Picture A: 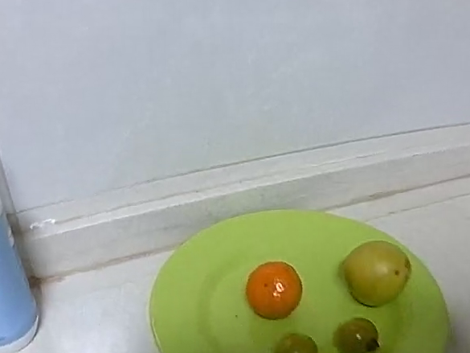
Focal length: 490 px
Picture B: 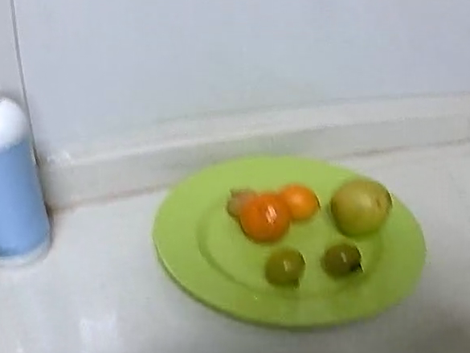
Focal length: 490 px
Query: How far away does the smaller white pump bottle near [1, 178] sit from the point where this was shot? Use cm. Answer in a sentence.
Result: Seen from the camera, the smaller white pump bottle near [1, 178] lies at a depth of 31.9 centimetres.
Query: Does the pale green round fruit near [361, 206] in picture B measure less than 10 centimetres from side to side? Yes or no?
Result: yes
